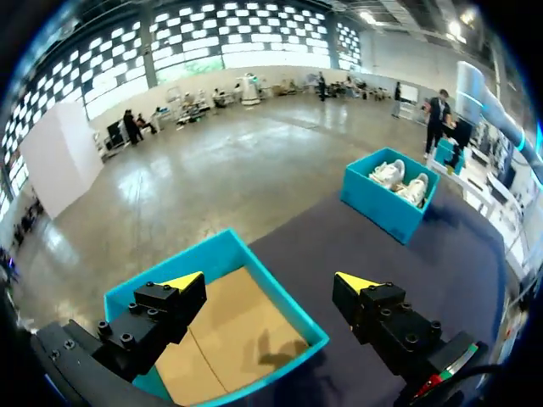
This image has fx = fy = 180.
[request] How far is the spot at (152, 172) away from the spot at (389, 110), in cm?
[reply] roughly 850.4 cm
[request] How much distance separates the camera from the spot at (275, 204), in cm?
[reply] Somewhere near 187.9 cm.
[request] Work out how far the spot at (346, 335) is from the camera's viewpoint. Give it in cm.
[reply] It's roughly 29.5 cm from the lens.
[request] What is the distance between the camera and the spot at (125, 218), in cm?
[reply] Roughly 191.8 cm from the viewpoint.
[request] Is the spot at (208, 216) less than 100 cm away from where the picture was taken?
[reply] No.
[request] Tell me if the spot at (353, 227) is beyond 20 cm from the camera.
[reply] Yes.
